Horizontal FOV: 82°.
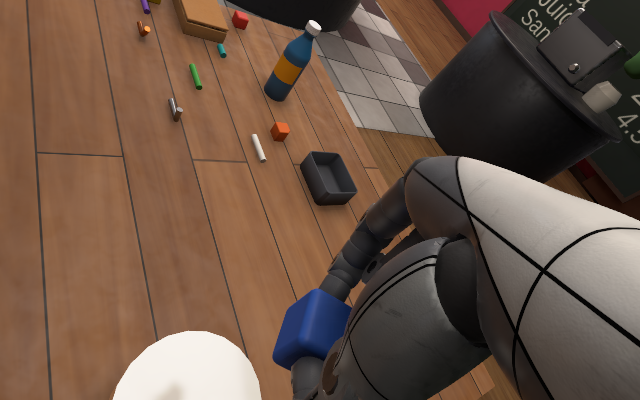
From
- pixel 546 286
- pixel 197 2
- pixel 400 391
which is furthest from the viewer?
pixel 197 2

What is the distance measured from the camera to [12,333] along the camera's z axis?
0.36 m

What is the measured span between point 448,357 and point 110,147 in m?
0.57

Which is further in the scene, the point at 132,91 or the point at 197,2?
the point at 197,2

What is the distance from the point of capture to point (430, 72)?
4.12 metres

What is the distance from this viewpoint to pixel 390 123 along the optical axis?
2847 millimetres

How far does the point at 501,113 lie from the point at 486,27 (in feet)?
2.50

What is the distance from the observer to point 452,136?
3035mm

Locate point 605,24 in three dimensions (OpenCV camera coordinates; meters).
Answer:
(3.324, -2.043, 4.286)

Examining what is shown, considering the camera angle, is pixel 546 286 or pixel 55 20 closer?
pixel 546 286

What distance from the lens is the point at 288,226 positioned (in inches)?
24.65

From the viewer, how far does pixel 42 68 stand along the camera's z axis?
543 millimetres

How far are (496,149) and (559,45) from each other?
89.7cm

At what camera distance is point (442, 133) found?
10.153ft

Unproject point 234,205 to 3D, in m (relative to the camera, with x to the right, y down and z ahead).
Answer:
(-0.137, 0.009, 0.590)

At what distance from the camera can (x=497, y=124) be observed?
9.184 feet

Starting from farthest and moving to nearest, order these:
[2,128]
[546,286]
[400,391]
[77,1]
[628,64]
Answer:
[628,64]
[77,1]
[2,128]
[400,391]
[546,286]

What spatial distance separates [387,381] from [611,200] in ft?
18.60

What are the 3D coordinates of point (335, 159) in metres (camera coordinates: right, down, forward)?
(0.032, -0.083, 0.755)

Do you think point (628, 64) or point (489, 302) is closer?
point (489, 302)

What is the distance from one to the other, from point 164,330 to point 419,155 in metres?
2.63

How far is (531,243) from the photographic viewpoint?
0.222ft

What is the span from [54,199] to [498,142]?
297.9cm
